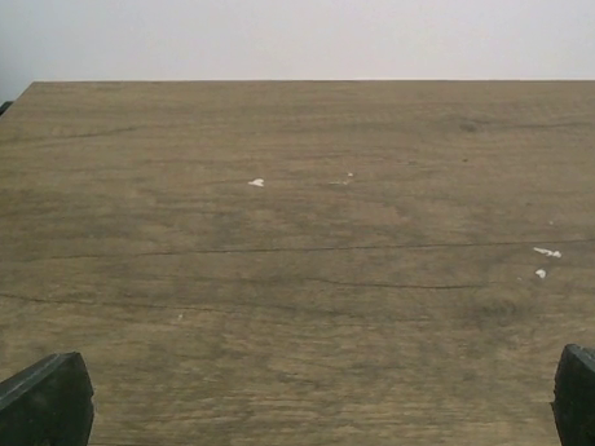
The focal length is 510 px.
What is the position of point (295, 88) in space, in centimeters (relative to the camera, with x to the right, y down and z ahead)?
(-0.2, -12.1, 45.3)

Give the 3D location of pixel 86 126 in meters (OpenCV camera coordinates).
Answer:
(-0.166, -0.077, 0.401)

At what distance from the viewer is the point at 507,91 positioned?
45.0cm

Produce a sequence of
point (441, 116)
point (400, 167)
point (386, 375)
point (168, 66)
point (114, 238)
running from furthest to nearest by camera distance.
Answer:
point (168, 66) > point (441, 116) > point (400, 167) > point (114, 238) > point (386, 375)

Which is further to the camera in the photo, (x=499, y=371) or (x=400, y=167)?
(x=400, y=167)

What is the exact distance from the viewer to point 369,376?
225 mm

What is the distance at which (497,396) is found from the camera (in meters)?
0.217

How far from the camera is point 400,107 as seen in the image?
1.386ft

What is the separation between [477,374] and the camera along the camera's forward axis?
0.740 ft

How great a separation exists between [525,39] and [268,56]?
0.235 metres

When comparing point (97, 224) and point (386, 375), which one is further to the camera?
point (97, 224)

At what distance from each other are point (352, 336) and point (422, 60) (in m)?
0.309

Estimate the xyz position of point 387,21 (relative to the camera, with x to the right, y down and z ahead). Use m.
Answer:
(0.079, -0.177, 0.434)

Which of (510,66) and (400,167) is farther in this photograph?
(510,66)

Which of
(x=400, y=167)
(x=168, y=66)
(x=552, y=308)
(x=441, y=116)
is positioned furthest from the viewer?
(x=168, y=66)

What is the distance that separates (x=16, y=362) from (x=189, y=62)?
0.306 metres

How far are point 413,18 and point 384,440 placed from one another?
1.170ft

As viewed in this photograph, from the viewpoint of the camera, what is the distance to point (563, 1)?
0.423m

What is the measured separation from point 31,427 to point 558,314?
0.242 m

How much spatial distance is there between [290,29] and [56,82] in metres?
0.220

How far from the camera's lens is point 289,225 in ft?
1.004

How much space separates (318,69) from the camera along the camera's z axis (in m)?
0.461

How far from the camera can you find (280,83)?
46.0 centimetres
